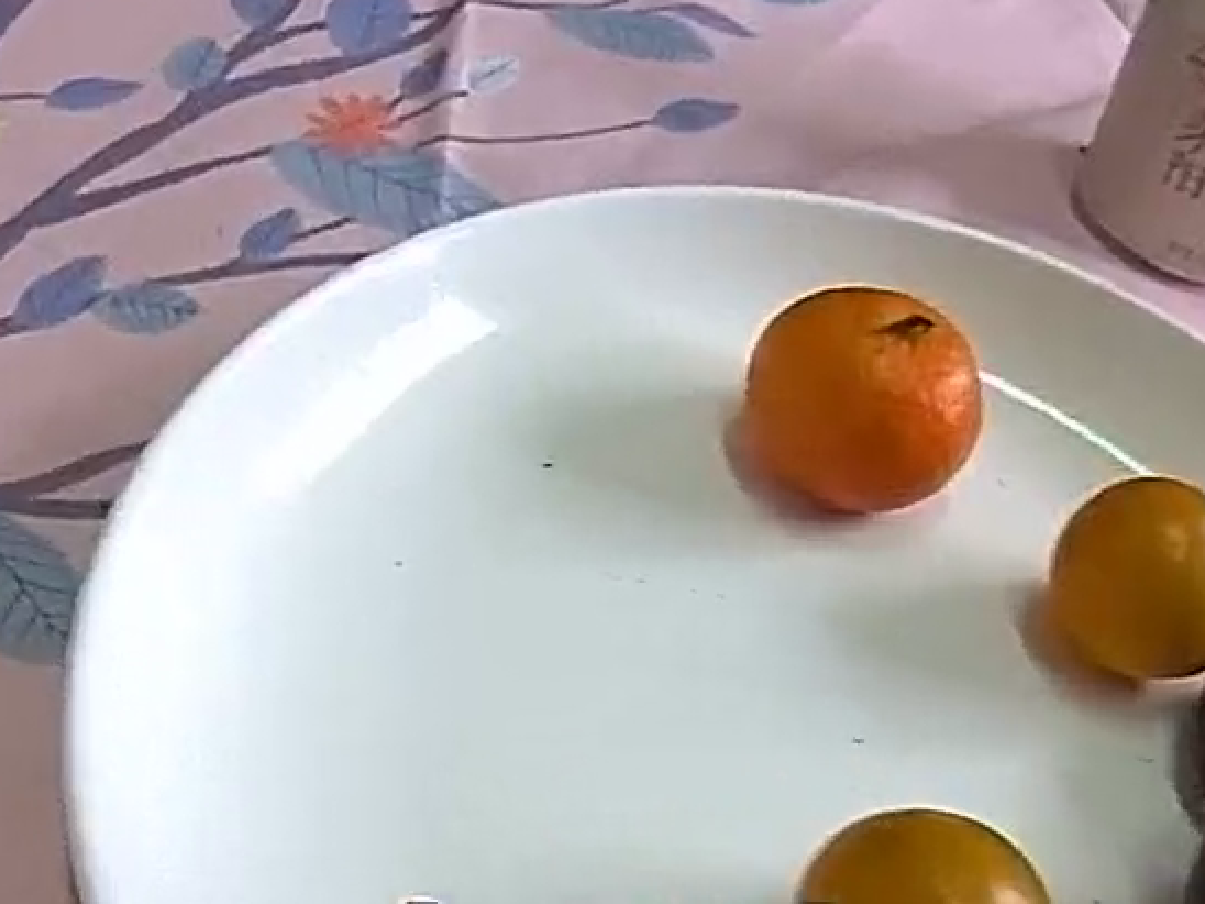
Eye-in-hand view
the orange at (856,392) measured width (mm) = 44
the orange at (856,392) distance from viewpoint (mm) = 238
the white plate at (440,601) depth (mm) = 234
